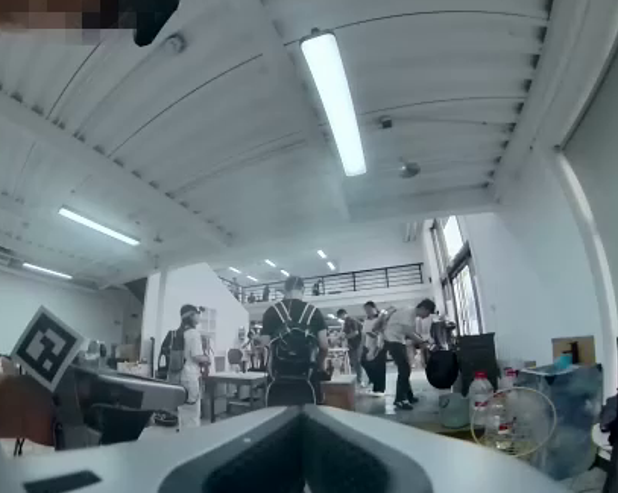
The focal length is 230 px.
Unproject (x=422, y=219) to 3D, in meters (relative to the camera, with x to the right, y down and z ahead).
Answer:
(1.524, -0.403, 2.944)

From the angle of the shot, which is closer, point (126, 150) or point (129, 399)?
point (129, 399)

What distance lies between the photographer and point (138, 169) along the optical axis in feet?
6.907

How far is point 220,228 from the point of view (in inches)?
134.96

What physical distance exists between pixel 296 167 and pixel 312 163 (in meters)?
0.169

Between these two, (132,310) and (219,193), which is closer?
(219,193)

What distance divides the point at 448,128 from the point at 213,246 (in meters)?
3.598

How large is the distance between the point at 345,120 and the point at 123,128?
6.168 ft

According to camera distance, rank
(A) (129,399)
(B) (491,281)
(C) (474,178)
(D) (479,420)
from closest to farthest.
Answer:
(A) (129,399) < (D) (479,420) < (C) (474,178) < (B) (491,281)

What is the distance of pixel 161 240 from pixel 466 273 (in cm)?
587.8

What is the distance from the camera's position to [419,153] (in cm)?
226.5

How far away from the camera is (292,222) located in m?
3.378

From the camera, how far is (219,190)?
2.640 metres

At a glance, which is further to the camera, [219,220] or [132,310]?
[132,310]

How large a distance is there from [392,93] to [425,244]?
533.2 centimetres

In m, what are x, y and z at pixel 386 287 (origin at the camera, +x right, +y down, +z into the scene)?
(2.128, 1.078, 5.998)

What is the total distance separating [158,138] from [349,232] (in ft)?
8.302

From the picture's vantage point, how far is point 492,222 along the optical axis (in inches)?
110.17

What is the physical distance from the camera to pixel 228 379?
8.218 feet

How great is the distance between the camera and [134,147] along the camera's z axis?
185.8 centimetres

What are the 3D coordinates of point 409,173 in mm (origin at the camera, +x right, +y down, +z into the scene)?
(893, -676, 1982)

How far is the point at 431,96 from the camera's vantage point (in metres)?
1.652

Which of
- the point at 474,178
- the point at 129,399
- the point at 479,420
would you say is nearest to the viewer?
the point at 129,399
